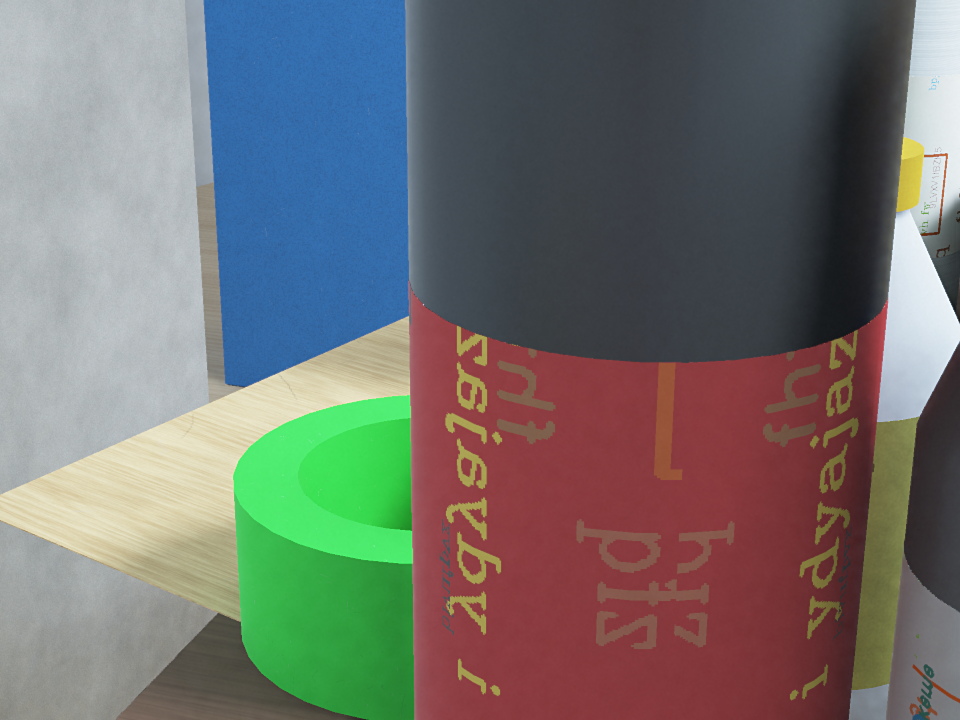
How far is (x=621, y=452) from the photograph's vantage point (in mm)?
284

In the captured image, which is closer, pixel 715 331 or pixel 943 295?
pixel 715 331

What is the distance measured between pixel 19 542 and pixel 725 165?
29.98 inches

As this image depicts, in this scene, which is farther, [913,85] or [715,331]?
[913,85]

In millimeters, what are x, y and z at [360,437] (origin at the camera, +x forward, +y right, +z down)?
(518, -36, 23)

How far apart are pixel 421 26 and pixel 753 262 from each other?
0.222 ft

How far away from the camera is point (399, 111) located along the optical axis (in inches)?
98.02

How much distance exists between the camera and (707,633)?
29.6 cm

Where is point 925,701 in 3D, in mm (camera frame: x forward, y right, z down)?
(294, 76, 59)

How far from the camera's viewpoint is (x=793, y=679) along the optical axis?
0.308 metres

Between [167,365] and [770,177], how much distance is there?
86.2 cm

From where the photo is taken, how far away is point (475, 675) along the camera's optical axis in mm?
314

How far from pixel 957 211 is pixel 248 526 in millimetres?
361

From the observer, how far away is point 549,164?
27.0cm

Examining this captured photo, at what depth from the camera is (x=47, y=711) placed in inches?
39.60

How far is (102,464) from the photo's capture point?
60.5 centimetres

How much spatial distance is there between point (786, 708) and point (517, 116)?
0.120 metres

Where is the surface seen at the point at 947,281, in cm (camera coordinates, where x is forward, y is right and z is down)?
(70.5, 19.3, -3.2)

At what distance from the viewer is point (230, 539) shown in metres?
0.552

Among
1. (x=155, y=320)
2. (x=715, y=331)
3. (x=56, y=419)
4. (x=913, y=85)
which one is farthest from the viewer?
(x=155, y=320)

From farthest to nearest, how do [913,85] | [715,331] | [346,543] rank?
1. [913,85]
2. [346,543]
3. [715,331]

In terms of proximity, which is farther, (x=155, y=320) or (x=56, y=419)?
(x=155, y=320)

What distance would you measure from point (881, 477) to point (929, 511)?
0.448ft
